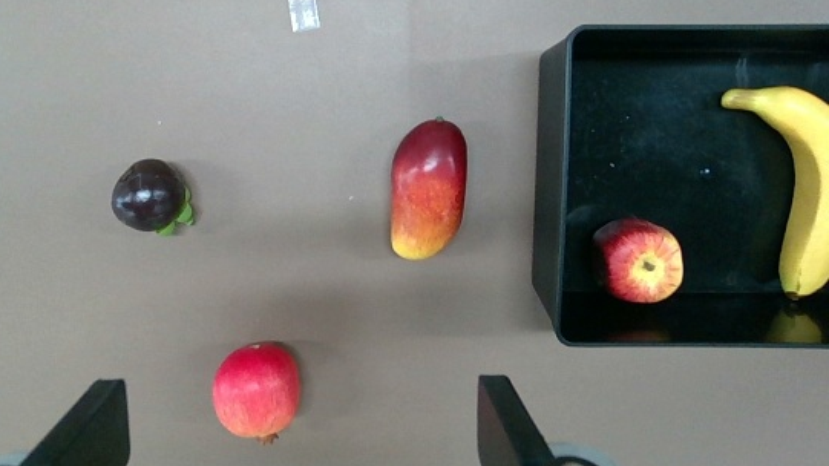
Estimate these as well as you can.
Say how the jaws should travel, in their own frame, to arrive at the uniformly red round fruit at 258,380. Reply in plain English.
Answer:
Move 63 mm to the left, 149 mm down and 326 mm forward.
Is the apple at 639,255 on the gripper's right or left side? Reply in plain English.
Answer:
Confirmed: right.
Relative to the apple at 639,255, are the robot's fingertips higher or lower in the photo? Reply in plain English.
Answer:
The robot's fingertips are lower in the photo.
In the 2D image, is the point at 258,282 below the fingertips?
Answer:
No.
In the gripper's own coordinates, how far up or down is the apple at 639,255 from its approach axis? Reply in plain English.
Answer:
The up/down offset of the apple at 639,255 from the tool axis, in the tool frame, is 38 mm down.
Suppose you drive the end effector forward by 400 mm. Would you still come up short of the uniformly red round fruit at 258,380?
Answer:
no
